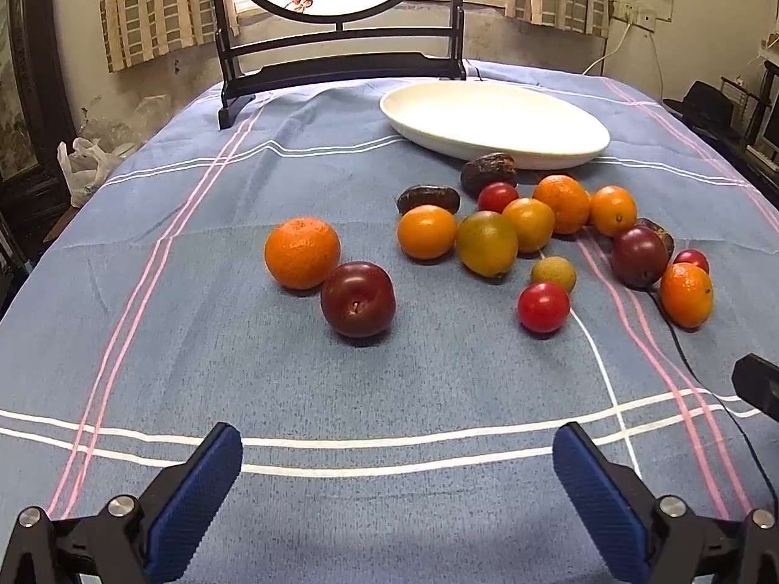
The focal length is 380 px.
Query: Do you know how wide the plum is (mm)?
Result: 37
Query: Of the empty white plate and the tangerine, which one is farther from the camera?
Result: empty white plate
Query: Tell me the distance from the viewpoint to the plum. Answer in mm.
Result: 179
